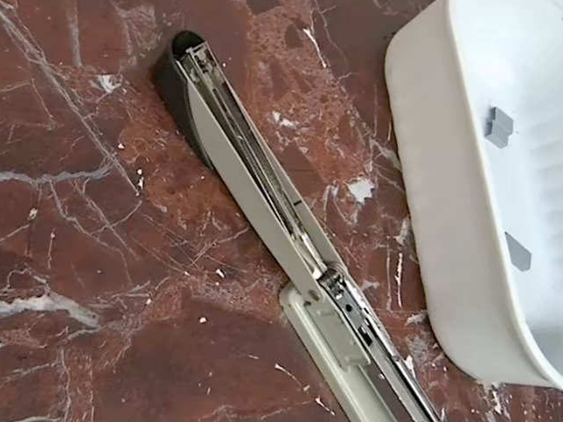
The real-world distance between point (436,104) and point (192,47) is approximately 16 centimetres.
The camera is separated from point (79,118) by 28 centimetres.
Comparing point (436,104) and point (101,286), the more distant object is point (436,104).
